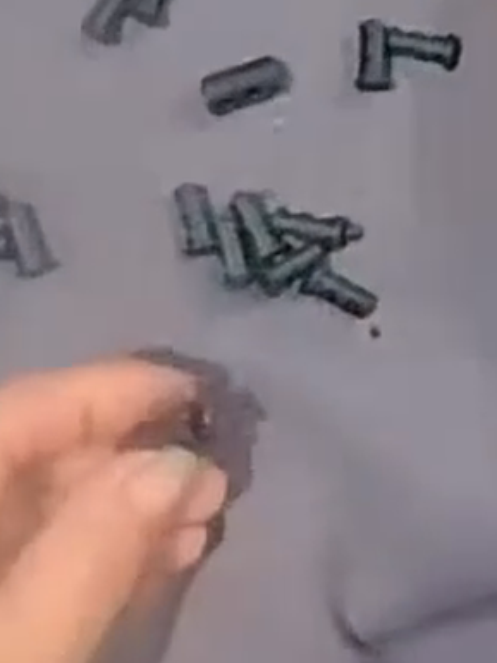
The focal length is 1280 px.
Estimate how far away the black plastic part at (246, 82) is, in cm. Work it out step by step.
Opposite edges: (202, 98), (289, 69)
Real size ≈ 2.1 cm
Size in pixels = √((289 − 202)² + (98 − 69)²) = 92 px
Distance from the camera = focal length × real size / size in pixels = 1280 × 2.1 / 92 = 29.2 cm
